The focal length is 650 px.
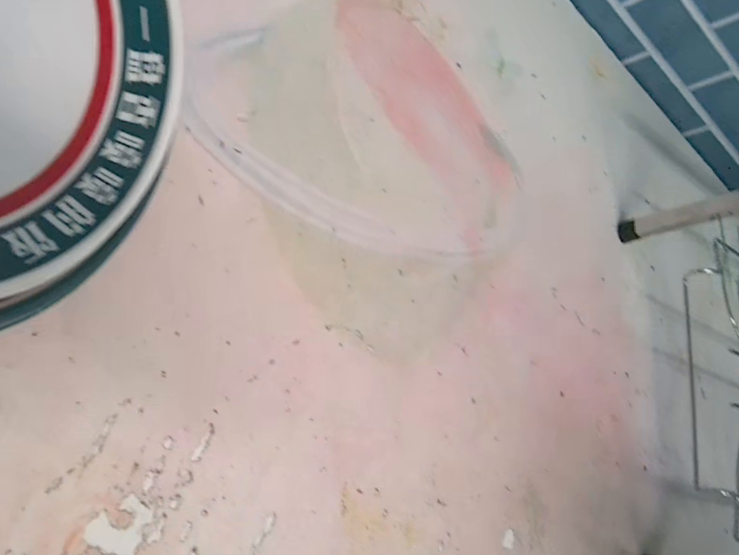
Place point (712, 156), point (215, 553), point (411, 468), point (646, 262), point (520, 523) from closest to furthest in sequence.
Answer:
point (215, 553), point (411, 468), point (520, 523), point (646, 262), point (712, 156)

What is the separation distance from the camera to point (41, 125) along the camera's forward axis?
18.2cm

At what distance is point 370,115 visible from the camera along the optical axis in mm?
364

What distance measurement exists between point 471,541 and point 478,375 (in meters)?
0.083

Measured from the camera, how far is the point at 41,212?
0.564 ft

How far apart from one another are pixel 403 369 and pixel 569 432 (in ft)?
0.522

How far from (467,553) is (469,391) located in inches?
3.08

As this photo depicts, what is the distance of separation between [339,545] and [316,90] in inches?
7.99

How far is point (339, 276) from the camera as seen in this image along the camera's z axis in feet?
1.063

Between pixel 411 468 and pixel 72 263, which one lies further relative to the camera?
pixel 411 468

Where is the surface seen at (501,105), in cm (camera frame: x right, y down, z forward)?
(8.0, -10.5, 46.9)

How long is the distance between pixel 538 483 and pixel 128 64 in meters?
0.330

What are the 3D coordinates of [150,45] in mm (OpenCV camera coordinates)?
(-74, -73, 209)

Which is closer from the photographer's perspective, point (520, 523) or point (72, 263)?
point (72, 263)

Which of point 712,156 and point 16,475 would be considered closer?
point 16,475

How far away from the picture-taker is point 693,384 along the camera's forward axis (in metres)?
0.611

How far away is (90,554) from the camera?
20.8cm

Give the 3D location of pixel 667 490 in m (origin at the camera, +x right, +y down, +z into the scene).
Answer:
(0.203, 0.144, 0.546)

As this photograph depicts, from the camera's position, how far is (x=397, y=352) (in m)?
0.347

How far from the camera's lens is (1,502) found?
187 mm

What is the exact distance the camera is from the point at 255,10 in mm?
312

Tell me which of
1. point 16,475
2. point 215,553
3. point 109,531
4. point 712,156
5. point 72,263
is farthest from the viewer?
point 712,156

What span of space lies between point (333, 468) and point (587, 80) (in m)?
0.394
